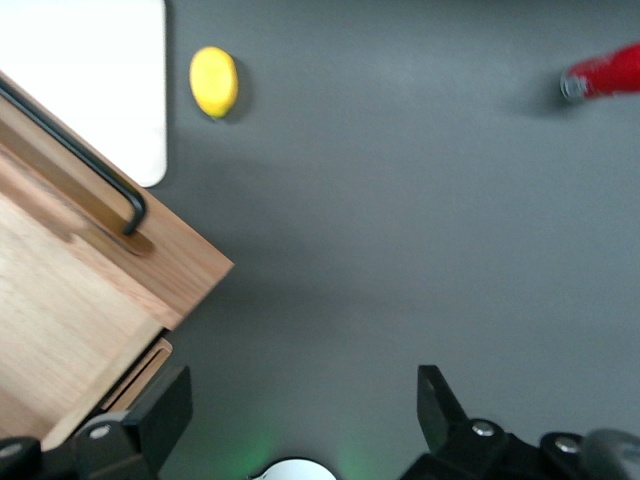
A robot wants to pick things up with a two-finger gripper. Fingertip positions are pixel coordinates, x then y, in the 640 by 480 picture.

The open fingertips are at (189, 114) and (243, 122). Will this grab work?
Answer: No

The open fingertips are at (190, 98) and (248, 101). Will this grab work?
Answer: Yes

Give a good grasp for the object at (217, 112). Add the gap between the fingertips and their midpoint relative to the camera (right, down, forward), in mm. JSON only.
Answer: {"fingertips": [[215, 120], [234, 53]], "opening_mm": 90, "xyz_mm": [-132, -203, 509]}

